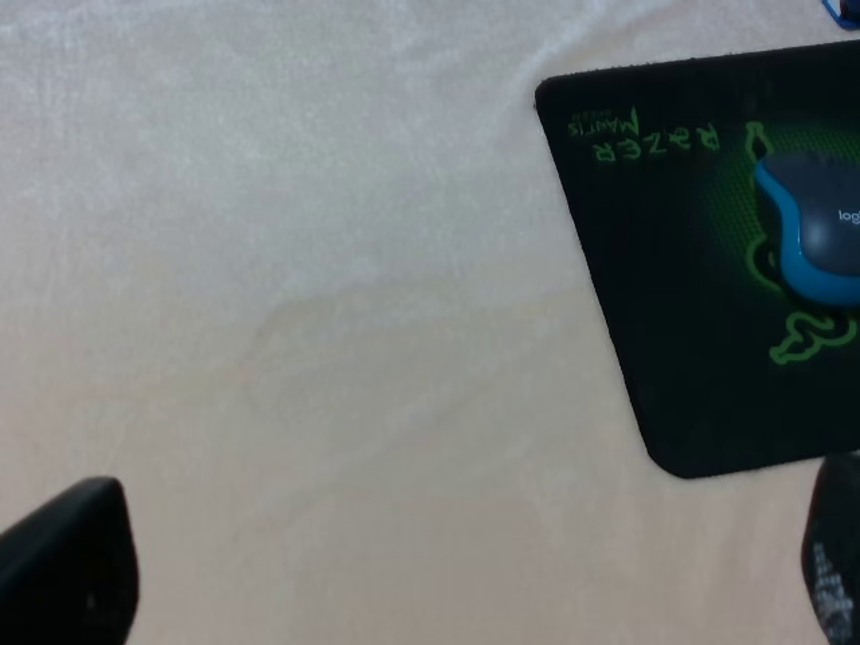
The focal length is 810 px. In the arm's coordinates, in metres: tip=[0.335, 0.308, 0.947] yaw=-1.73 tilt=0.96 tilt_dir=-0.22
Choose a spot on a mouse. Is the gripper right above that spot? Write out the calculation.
Mouse: at (808, 191)
Where the gripper would land: below the image
Offset right in the image ≈ 0.193 m
Offset up in the image ≈ 0.223 m
Image right, in the arm's axes = (cos(yaw), sin(yaw)) = (cos(-1.73), sin(-1.73)) = (-0.159, -0.987)
Image up, in the arm's axes = (-sin(yaw), cos(yaw)) = (0.987, -0.159)
Move = offset right × image right + offset up × image up = 0.193 × (-0.159, -0.987) + 0.223 × (0.987, -0.159) = (0.189, -0.226) m
New position = tip + move = (0.335, 0.308) + (0.189, -0.226) = (0.524, 0.082) m
Distance to move = √(0.189² + (-0.226)²) = 0.295 m
Lined up (within 0.02 m)? 0.295 ≥ 0.02, so no
